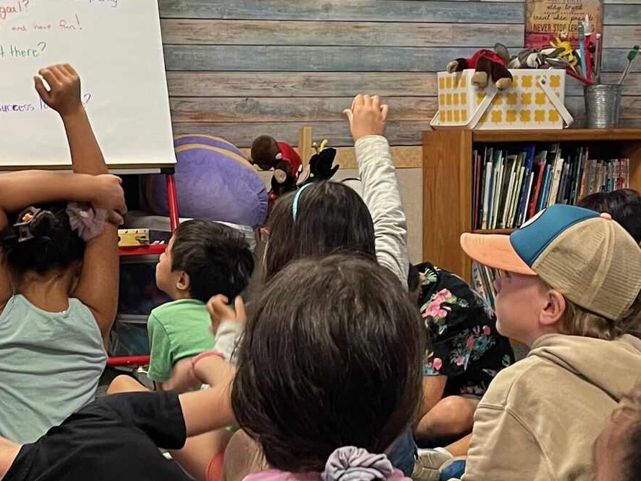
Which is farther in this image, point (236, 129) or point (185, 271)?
point (236, 129)

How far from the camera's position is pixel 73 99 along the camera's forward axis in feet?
6.49

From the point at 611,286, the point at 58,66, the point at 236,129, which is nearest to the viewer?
the point at 611,286

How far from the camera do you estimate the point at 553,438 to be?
4.75 ft

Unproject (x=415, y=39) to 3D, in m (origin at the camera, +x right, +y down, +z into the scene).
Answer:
(0.36, -0.77, 4.45)

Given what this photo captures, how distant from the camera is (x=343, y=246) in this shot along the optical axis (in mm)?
1867

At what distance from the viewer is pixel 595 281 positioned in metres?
1.64

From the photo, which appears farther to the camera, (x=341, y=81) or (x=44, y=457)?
(x=341, y=81)

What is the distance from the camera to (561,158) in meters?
4.45

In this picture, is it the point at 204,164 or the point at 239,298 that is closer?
the point at 239,298

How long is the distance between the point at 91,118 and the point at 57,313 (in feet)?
5.51

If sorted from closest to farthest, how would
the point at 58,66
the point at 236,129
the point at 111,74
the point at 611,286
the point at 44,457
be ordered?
the point at 44,457
the point at 611,286
the point at 58,66
the point at 111,74
the point at 236,129

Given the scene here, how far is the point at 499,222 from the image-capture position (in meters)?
4.33

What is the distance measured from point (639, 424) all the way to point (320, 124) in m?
3.58

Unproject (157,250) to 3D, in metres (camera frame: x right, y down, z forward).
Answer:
(-0.51, 0.03, 3.58)

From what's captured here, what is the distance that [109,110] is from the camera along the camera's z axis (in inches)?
140

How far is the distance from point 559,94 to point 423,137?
0.52 metres

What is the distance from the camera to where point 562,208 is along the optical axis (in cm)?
174

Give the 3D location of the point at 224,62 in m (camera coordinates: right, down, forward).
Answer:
(-0.35, -0.65, 4.19)

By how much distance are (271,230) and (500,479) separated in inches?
27.5

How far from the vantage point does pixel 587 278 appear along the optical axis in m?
1.65

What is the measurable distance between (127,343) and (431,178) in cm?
136

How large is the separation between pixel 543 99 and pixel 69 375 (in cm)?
274
